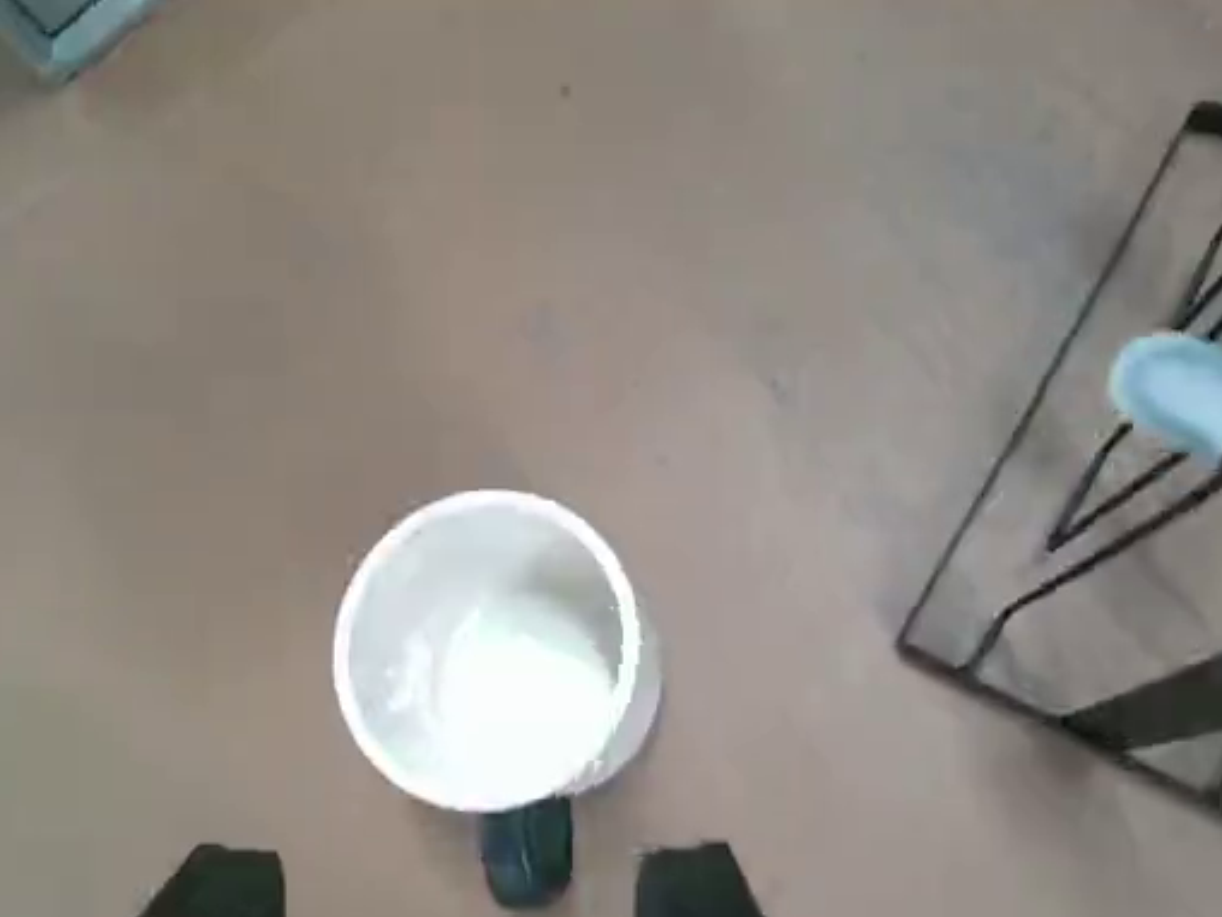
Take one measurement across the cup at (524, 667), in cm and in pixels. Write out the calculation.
Actual span: about 8.9 cm
Endpoints: (396, 784), (626, 575)
Span in the image = sqrt((626 - 396)^2 + (784 - 575)^2) = 311 px
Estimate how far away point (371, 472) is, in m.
0.398
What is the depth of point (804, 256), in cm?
37.0
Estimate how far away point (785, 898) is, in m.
0.316
